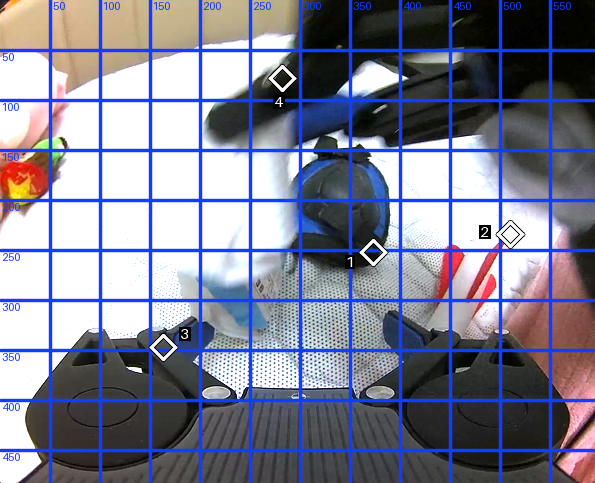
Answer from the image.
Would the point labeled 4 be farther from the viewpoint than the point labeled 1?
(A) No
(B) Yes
A
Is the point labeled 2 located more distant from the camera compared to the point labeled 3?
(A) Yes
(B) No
A
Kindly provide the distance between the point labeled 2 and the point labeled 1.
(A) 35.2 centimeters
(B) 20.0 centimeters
B
